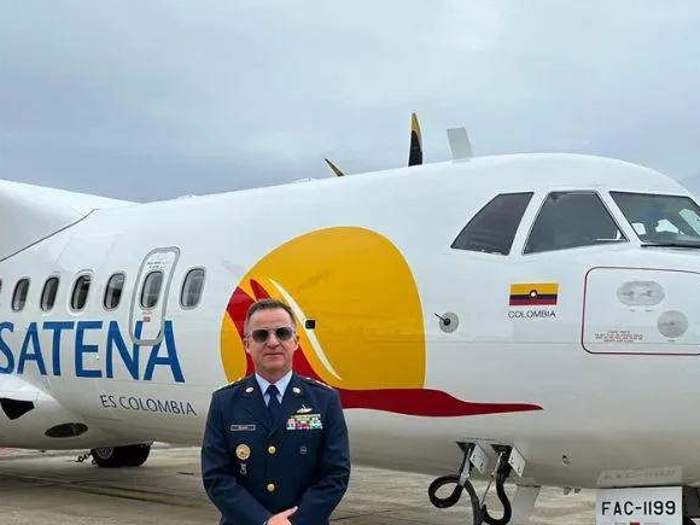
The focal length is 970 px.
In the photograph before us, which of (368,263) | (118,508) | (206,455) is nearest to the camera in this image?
(206,455)

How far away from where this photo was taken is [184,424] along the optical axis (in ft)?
30.3

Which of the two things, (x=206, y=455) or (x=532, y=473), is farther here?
(x=532, y=473)

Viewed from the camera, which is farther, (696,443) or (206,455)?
(696,443)

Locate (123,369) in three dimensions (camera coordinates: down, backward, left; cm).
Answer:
(108, -949, 227)

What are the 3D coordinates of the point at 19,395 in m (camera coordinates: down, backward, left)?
(1.50, -10.52, 3.72)

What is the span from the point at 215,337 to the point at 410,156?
2.81 metres

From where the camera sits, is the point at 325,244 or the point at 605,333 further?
the point at 325,244

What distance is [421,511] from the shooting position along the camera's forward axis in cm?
1055

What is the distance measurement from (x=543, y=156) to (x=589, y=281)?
4.35 feet

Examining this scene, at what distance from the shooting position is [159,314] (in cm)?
923

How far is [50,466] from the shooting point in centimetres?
1404

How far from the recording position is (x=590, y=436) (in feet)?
22.4

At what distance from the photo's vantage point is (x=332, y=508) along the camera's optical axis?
131 inches

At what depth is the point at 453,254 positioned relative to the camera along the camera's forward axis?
7.50m

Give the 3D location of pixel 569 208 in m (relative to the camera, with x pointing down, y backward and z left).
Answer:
(-0.39, -7.29, -1.57)

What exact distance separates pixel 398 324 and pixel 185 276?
2.58 metres

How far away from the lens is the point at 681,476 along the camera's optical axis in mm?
6856

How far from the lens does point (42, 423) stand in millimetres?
10513

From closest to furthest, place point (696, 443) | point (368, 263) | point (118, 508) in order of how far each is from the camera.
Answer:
point (696, 443)
point (368, 263)
point (118, 508)

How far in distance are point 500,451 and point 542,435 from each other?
0.46 metres

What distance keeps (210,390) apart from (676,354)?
400 centimetres

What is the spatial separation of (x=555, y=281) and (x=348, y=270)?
1.74m
